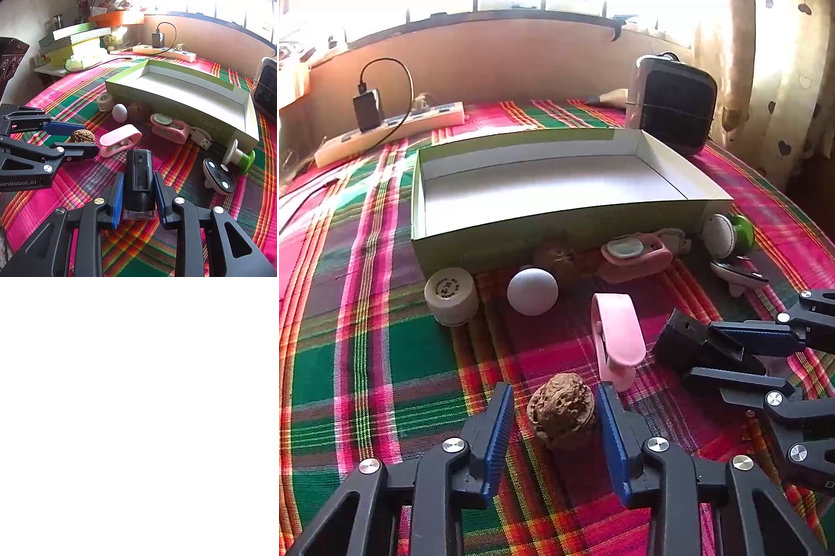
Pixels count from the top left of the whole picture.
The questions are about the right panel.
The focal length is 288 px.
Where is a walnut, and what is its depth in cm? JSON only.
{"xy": [562, 411], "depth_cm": 10.0}
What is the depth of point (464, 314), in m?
0.143
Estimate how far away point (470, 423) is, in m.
0.090
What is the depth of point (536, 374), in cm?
13.6
